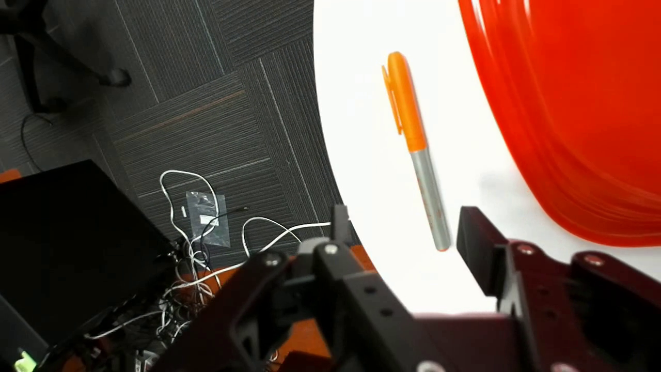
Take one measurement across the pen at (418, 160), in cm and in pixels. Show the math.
Actual span: about 14.4 cm
Edge pixels: (391, 52), (442, 250)
Span in pixels = sqrt((442 - 391)^2 + (250 - 52)^2) = 204 px
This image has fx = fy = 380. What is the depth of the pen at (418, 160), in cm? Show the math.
Distance = focal length * actual span / span in pixels = 380 * 14.4 / 204 = 26.8 cm
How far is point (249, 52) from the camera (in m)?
1.06
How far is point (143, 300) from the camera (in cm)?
144.8
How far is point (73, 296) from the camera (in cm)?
109.6
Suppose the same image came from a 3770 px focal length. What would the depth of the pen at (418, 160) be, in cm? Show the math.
Distance = focal length * actual span / span in pixels = 3770 * 14.4 / 204 = 266.1 cm
